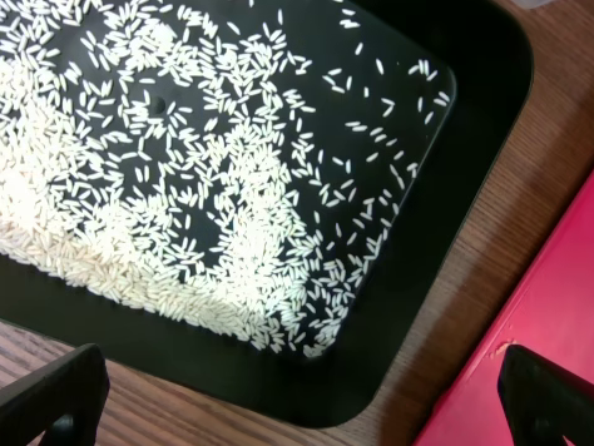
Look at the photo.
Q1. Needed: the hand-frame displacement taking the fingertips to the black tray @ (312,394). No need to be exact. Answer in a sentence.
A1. Measured from the fingertips in the gripper frame, the black tray lies 0 cm to the right, 8 cm down and 6 cm forward.

